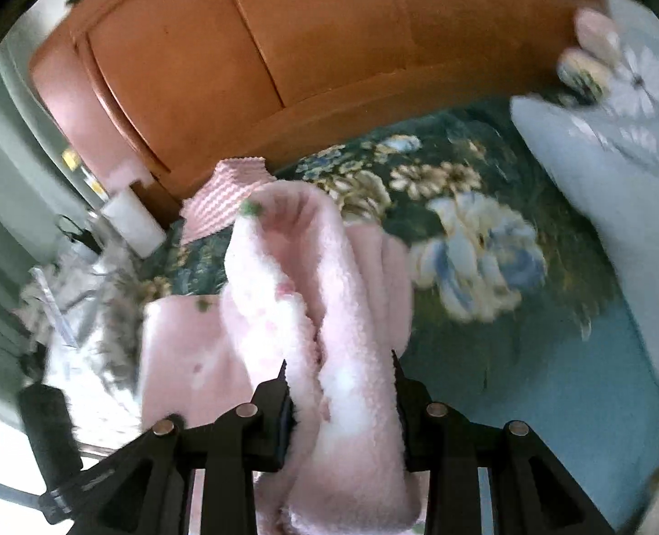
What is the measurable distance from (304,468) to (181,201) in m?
0.580

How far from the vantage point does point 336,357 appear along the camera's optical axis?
0.092m

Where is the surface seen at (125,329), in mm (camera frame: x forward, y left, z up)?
(382, 354, -101)

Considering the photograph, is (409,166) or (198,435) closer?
(198,435)

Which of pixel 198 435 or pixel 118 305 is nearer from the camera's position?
pixel 198 435

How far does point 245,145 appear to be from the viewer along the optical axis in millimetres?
484

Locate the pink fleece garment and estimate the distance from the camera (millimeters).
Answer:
(348, 337), 95 millimeters

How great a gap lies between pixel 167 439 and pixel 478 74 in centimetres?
73.8

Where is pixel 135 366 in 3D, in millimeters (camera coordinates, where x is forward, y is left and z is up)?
(364, 325, -158)

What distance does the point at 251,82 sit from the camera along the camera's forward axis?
394mm

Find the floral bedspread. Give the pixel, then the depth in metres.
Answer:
[475,192], 0.369 metres

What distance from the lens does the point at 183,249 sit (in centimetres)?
46.8

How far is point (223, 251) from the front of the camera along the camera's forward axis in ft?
1.427

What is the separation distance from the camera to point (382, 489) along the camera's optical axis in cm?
5.9

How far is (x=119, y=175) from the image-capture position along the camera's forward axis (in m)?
0.425

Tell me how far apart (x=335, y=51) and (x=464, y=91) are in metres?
0.308

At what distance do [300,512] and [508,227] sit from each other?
0.390 m

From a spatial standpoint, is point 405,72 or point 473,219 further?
point 405,72

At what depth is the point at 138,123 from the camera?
1.207 ft
